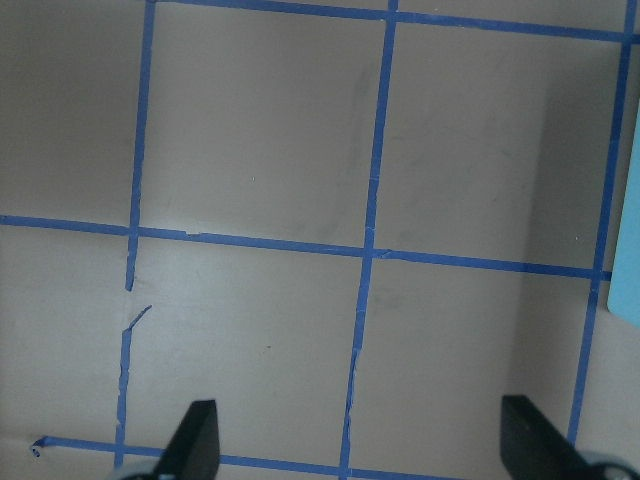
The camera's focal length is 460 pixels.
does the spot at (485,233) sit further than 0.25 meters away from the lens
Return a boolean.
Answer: true
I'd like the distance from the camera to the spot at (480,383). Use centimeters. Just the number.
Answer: 49.6
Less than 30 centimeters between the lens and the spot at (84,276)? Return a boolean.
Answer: false
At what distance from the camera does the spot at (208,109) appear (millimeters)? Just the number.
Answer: 476
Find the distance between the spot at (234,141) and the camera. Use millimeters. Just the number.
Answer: 478
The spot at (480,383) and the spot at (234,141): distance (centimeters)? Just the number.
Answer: 36.6
